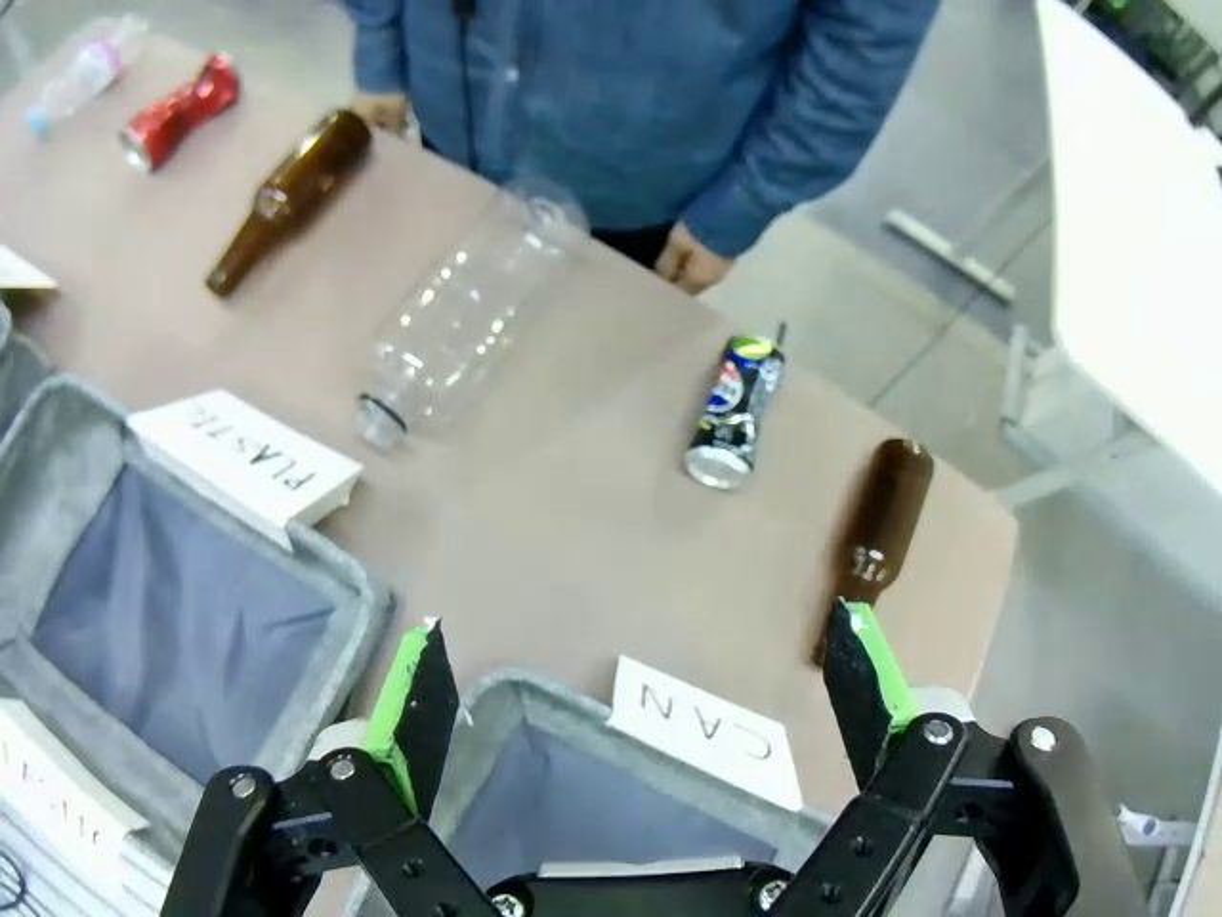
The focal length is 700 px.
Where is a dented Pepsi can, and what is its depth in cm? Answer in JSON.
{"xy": [718, 459], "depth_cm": 49.1}
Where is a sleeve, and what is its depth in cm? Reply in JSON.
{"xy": [821, 115], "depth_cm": 46.8}
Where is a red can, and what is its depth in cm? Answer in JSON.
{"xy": [149, 138], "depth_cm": 48.0}
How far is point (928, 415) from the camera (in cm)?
171.0
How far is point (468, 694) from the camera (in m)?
0.350
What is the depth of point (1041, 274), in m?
1.782
